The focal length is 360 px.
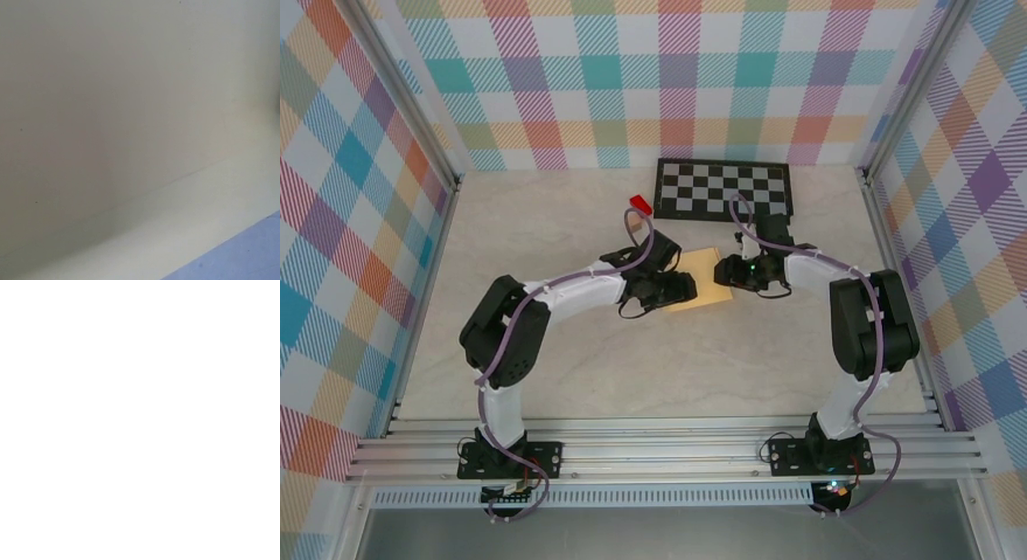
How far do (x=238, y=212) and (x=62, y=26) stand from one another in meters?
0.097

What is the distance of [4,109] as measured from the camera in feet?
0.271

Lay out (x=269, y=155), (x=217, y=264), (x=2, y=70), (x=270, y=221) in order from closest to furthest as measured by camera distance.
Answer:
(x=2, y=70)
(x=269, y=155)
(x=217, y=264)
(x=270, y=221)

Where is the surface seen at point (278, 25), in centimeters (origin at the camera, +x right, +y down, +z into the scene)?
(4.9, -4.1, 14.1)

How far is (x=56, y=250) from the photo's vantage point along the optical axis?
0.313ft

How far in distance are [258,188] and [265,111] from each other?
3.1 centimetres

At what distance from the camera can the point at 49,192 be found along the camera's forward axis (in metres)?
0.092

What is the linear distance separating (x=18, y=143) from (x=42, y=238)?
0.088 ft

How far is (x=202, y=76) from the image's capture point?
0.121 m

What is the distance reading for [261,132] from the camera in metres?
0.142

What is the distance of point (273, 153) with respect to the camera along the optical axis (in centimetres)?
15.0

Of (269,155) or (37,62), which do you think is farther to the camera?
(269,155)

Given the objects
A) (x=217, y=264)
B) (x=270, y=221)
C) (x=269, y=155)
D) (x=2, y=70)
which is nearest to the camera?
(x=2, y=70)

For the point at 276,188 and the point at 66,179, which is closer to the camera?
the point at 66,179

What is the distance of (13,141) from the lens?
85 millimetres

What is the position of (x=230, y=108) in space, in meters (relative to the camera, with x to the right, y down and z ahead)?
(0.031, -0.011, 0.130)

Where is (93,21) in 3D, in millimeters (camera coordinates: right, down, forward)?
(-12, -31, 96)

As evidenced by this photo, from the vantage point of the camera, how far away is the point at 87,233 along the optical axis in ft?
0.331

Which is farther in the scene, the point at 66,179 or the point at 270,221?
the point at 270,221

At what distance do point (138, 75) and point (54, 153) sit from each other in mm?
34

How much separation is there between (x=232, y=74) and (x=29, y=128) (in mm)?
74

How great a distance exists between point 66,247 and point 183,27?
74mm

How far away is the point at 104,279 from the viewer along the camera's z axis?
0.109 m
